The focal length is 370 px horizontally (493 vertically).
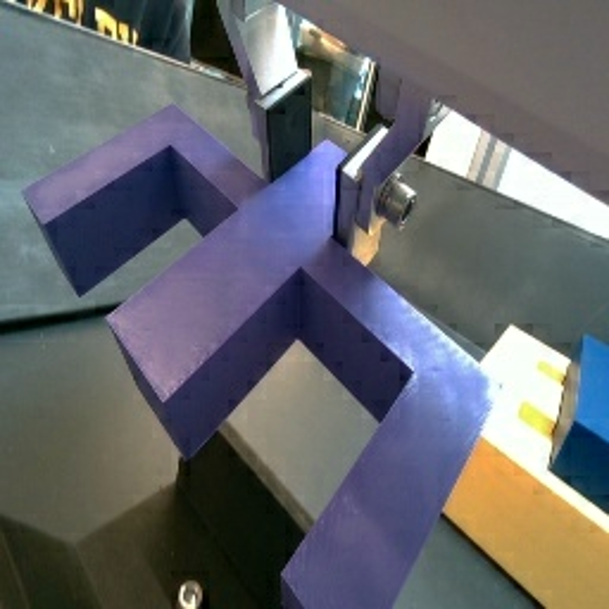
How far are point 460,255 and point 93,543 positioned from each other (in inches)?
18.95

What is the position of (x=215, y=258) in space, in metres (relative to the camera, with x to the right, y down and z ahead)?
(-0.026, -0.011, 0.119)

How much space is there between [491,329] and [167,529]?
0.445 meters

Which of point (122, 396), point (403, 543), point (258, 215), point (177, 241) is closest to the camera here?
point (403, 543)

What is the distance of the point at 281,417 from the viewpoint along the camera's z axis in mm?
268

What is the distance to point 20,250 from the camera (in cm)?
25.7

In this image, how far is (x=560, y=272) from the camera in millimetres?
446

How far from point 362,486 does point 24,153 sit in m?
0.315

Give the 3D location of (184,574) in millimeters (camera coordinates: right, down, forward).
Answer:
(-49, 87, 158)

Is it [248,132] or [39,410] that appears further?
[248,132]

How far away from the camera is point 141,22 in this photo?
62.7 cm

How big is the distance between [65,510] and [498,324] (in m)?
0.482

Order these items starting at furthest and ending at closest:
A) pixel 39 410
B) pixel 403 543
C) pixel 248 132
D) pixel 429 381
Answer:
pixel 248 132
pixel 39 410
pixel 429 381
pixel 403 543

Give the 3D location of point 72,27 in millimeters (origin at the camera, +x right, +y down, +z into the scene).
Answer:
(-207, -190, 337)

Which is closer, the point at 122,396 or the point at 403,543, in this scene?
the point at 403,543

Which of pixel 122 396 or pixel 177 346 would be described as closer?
pixel 177 346

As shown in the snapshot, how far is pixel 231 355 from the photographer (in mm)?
110

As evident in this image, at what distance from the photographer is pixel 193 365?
100 millimetres

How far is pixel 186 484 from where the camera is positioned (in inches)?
7.26

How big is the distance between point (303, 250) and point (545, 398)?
0.261 meters

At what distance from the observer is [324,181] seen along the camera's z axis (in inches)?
5.52

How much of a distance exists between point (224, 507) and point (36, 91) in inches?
11.67

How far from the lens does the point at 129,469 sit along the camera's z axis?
0.198 m
